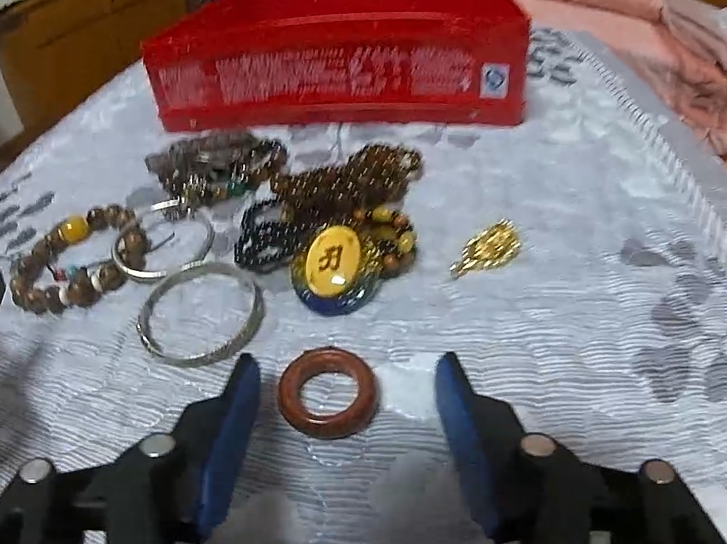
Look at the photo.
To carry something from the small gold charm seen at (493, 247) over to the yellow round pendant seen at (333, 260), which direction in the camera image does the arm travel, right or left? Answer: left
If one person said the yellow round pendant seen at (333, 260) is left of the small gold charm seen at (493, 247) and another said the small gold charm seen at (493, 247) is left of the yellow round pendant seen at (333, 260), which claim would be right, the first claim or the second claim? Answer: the first claim
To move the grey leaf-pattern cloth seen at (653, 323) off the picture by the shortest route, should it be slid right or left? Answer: right
